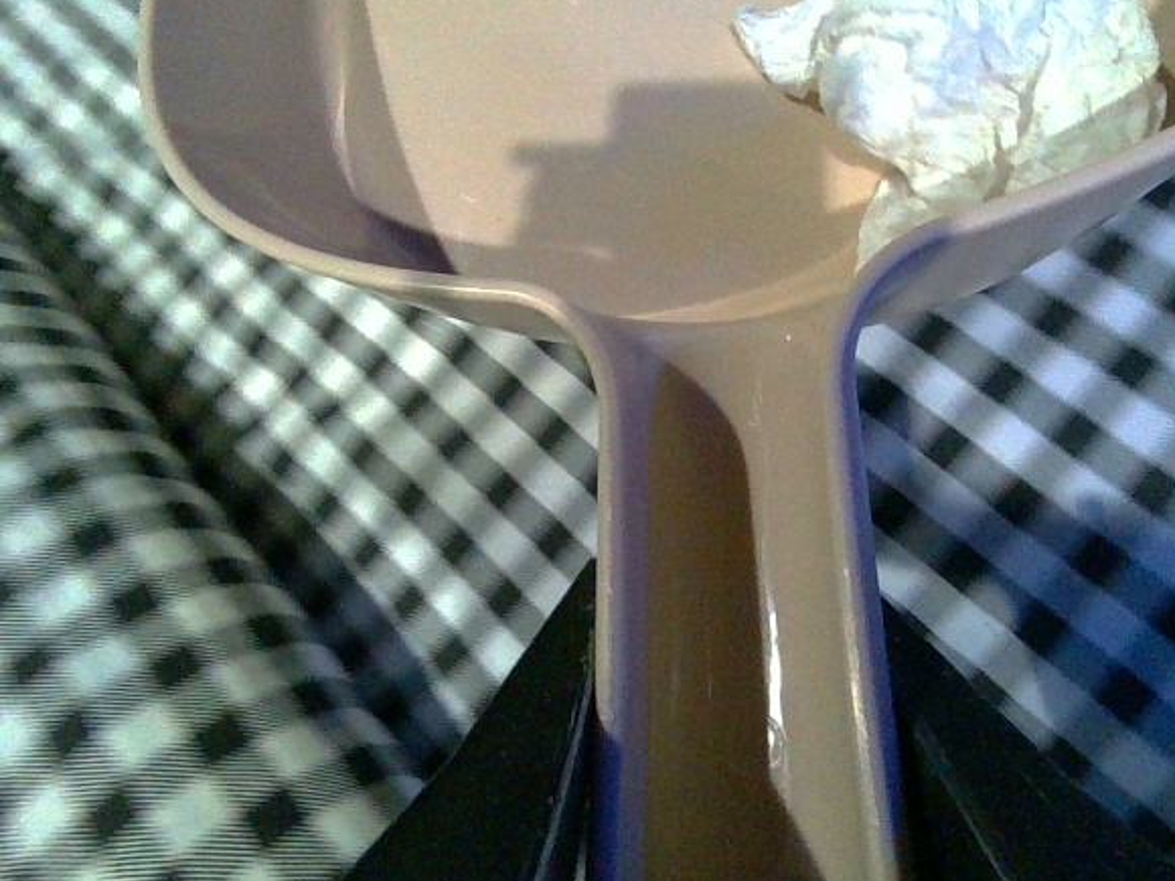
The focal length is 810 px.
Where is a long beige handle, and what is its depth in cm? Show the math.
Position in the image: (744, 709)
Edges: (603, 602), (877, 601)
Apparent size = √((877 − 603)² + (602 − 601)²) = 274 px
Physical size ≈ 2.7 cm
Depth = focal length × physical size / apparent size = 810 × 2.7 / 274 = 8.0 cm
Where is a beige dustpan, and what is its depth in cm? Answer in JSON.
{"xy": [511, 128], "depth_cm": 18.6}
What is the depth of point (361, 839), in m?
0.155
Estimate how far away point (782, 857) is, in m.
0.080
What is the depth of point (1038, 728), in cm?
17.3
